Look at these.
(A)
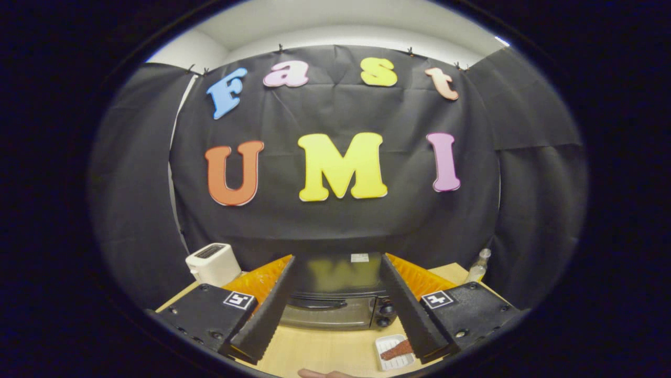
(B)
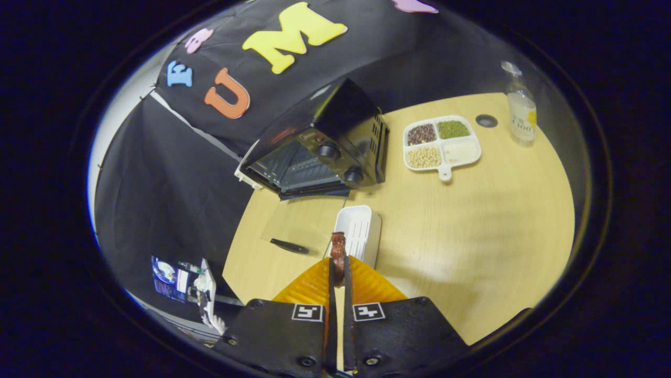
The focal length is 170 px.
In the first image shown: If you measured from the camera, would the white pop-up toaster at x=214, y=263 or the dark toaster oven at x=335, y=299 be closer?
the dark toaster oven
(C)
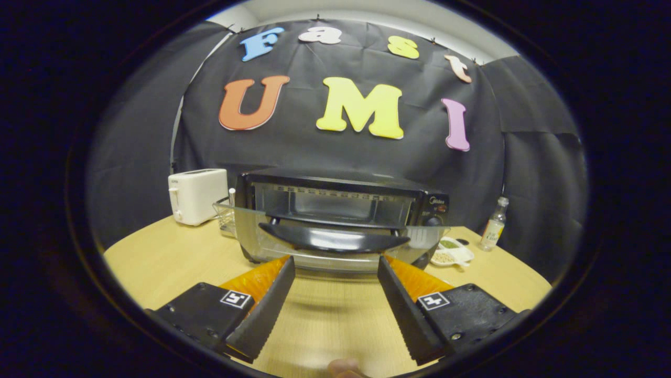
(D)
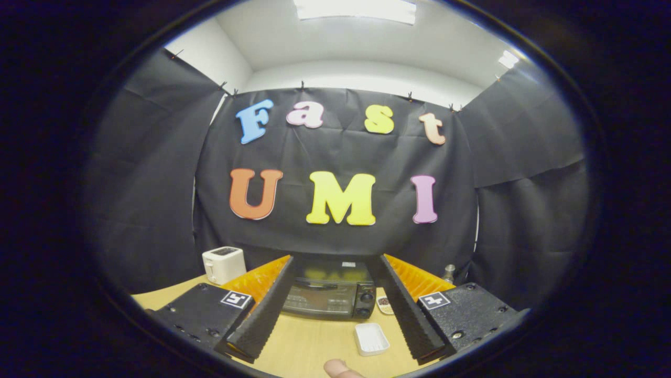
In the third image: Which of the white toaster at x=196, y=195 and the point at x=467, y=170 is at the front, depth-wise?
the white toaster at x=196, y=195
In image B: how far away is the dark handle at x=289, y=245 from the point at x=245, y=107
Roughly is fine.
around 76 cm
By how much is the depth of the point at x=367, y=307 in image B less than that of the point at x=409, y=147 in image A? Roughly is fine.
59 cm
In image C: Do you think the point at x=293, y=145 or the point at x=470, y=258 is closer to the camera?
the point at x=470, y=258
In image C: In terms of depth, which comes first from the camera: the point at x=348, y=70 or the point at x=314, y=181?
the point at x=314, y=181
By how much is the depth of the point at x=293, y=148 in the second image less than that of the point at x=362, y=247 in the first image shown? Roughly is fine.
11 cm
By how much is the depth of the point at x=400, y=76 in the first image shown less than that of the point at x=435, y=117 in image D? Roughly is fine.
37 cm
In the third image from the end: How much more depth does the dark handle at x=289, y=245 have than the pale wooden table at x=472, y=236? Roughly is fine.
around 15 cm
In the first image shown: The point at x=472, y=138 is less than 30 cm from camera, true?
no
